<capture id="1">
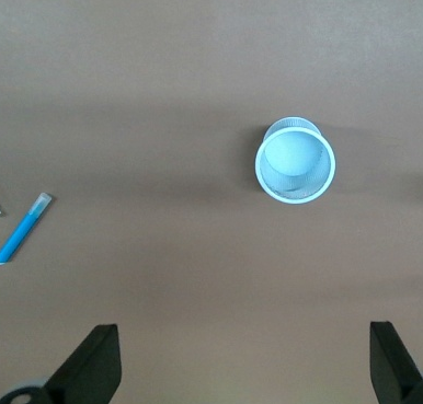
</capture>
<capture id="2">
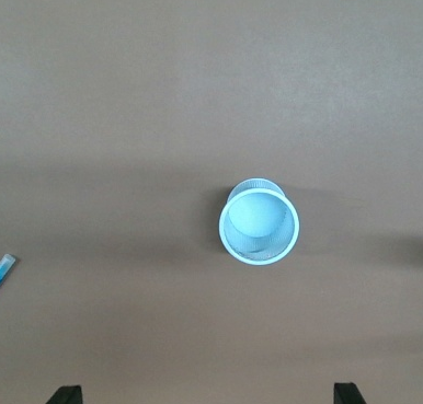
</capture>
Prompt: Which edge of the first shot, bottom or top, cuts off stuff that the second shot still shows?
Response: Top.

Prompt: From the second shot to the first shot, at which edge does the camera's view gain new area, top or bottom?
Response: Bottom.

